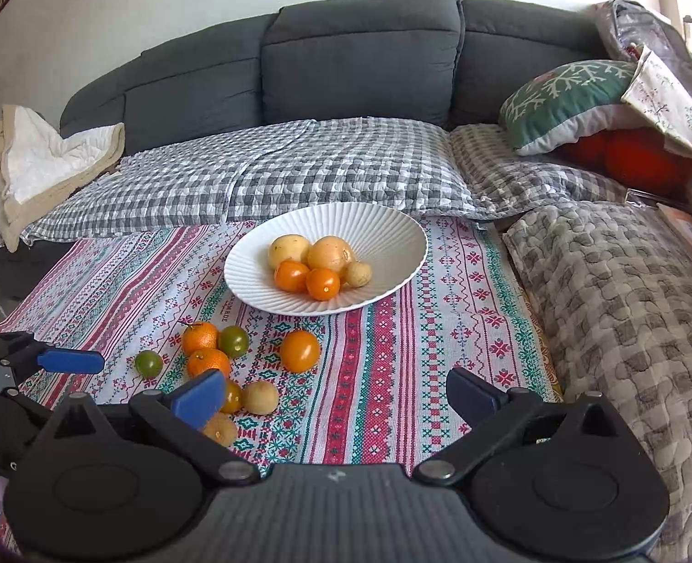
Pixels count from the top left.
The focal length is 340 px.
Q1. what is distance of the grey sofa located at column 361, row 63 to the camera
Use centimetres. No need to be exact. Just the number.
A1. 78

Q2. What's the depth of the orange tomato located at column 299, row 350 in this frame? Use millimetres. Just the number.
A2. 265

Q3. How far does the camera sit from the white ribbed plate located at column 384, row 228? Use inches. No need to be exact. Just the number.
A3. 15

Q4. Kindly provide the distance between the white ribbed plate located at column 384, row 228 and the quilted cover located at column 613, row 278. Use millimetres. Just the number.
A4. 256

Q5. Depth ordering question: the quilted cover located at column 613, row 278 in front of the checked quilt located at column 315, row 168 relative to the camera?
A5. Yes

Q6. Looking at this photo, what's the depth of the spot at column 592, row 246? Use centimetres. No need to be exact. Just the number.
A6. 27

